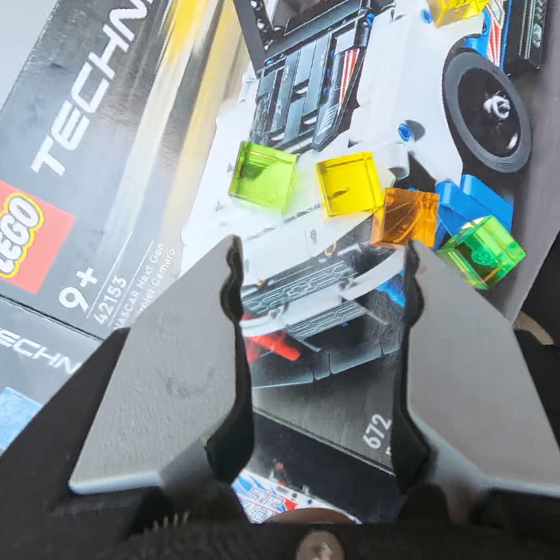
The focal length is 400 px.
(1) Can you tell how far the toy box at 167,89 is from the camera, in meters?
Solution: Looks like 0.194 meters.
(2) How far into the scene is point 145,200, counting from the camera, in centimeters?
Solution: Its depth is about 19.6 centimeters.
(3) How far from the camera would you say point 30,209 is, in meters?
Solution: Around 0.195 meters.
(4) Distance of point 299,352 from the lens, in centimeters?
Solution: Depth: 19.8 centimeters.
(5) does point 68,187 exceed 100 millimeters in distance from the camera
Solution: yes
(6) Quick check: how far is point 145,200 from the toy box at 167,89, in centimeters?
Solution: That's roughly 5.3 centimeters.
